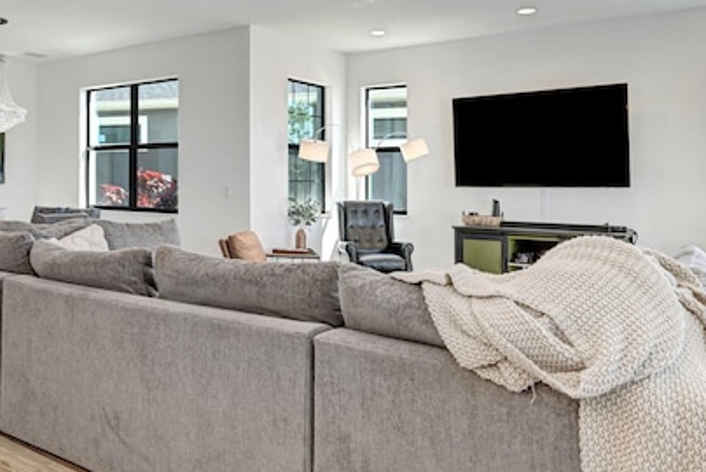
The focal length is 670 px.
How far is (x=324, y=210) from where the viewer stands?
287 inches

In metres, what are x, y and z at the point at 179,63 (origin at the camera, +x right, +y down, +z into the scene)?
(-1.75, -1.73, 6.47)

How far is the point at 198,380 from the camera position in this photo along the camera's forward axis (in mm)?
2157

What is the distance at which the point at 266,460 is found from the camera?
2.02 meters

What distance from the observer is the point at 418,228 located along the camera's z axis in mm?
7123

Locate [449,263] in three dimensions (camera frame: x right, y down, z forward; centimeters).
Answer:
(97, 26, 696)

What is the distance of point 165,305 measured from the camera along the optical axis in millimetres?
2306

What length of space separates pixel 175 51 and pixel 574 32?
382 centimetres

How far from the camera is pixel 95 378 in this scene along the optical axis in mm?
2433

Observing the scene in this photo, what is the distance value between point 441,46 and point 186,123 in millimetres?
2732

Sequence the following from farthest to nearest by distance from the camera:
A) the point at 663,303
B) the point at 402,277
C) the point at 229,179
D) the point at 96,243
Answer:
the point at 229,179 > the point at 96,243 > the point at 402,277 > the point at 663,303

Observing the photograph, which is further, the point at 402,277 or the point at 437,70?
the point at 437,70

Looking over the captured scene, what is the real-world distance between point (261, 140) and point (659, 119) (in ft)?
11.4

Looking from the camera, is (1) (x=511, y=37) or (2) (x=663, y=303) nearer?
(2) (x=663, y=303)

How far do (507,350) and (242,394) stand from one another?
864mm

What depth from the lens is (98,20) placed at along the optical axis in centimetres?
562

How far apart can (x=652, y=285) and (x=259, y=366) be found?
1.08m

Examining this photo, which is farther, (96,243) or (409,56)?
(409,56)

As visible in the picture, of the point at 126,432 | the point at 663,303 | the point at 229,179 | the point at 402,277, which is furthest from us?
the point at 229,179

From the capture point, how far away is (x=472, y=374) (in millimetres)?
1691

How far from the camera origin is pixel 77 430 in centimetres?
253

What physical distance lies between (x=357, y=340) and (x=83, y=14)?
475cm

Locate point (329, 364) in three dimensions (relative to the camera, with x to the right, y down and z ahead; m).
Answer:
(-0.07, 0.36, 1.91)
